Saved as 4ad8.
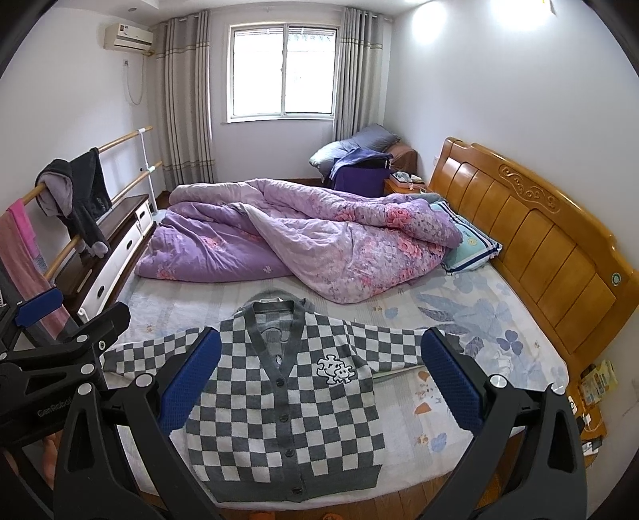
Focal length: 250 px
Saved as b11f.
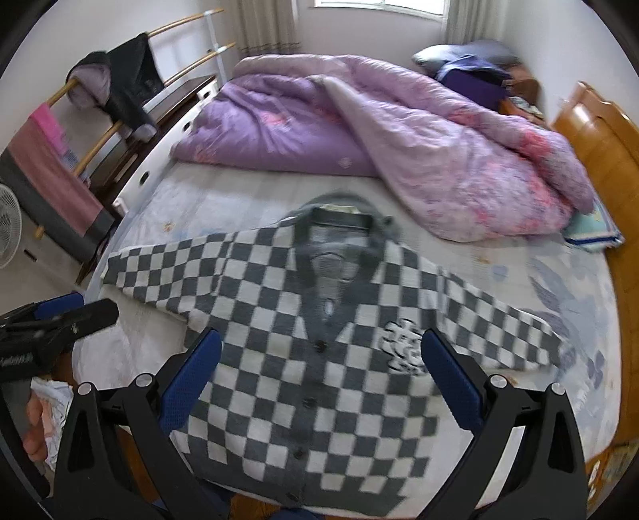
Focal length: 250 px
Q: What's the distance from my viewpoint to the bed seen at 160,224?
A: around 68 centimetres
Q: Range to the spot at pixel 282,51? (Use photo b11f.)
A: around 214 centimetres
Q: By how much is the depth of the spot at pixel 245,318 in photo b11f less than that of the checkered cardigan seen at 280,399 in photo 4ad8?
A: 13 centimetres
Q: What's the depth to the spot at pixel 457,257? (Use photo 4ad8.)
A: around 121 centimetres
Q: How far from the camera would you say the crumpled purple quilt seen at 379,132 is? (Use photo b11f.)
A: around 66 centimetres
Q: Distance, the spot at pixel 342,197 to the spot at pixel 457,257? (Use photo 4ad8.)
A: around 75 centimetres
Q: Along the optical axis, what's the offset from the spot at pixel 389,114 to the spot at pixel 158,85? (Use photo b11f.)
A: around 44 centimetres
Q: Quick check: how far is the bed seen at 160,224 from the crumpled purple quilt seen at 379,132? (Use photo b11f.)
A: around 75 centimetres
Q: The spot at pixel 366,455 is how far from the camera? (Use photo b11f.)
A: around 37 centimetres
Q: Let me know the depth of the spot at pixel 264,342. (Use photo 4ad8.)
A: around 80 centimetres
